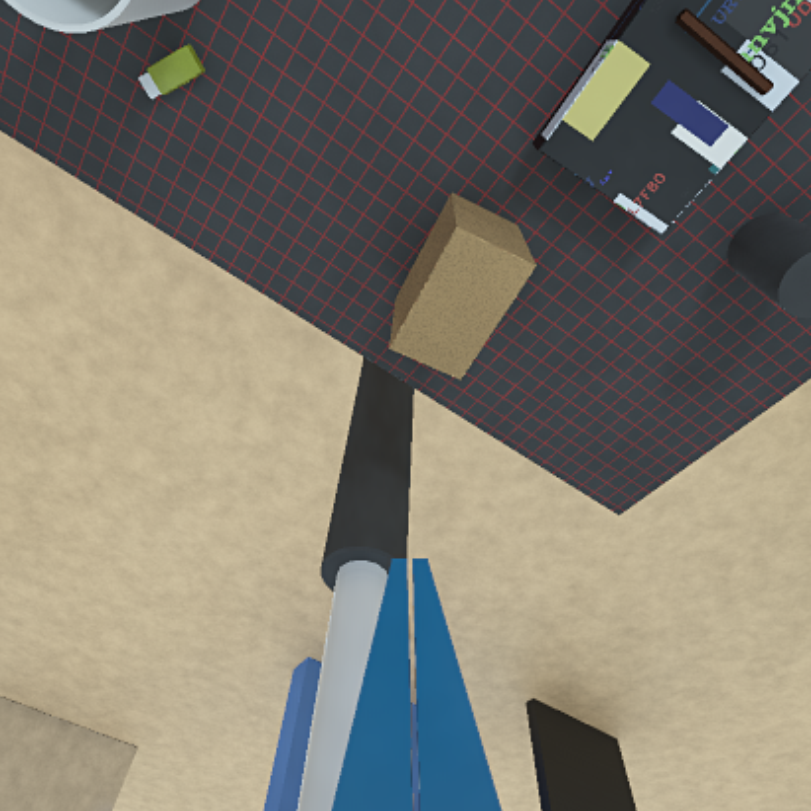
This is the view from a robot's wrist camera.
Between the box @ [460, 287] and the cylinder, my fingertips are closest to the box.
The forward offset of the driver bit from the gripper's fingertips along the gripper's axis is 26cm.
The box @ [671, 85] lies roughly 32cm from the fingertips.
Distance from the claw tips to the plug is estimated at 35cm.
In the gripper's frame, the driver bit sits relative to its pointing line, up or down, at 10cm up.
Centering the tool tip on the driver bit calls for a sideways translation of 17cm right.
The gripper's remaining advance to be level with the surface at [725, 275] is 29cm.
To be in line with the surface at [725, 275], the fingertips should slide 23cm right.
